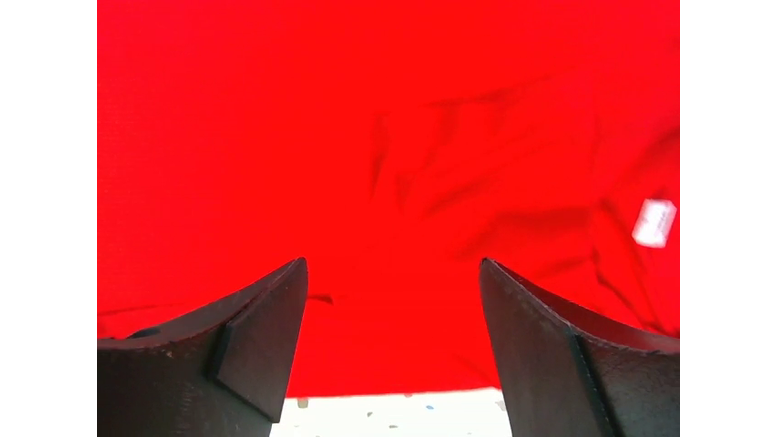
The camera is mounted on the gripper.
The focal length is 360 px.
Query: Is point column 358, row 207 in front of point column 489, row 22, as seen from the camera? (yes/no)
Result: No
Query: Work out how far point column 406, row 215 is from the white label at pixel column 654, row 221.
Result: 160 millimetres
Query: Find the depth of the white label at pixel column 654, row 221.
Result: 226 millimetres
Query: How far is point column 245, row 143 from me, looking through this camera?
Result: 251 millimetres
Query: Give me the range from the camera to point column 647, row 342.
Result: 62 millimetres
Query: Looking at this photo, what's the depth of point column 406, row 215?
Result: 252 millimetres
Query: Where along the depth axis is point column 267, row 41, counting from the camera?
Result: 226 millimetres
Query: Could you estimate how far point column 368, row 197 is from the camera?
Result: 251 millimetres
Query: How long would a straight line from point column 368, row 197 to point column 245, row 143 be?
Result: 95 millimetres
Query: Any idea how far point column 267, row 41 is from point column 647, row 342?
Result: 248 millimetres
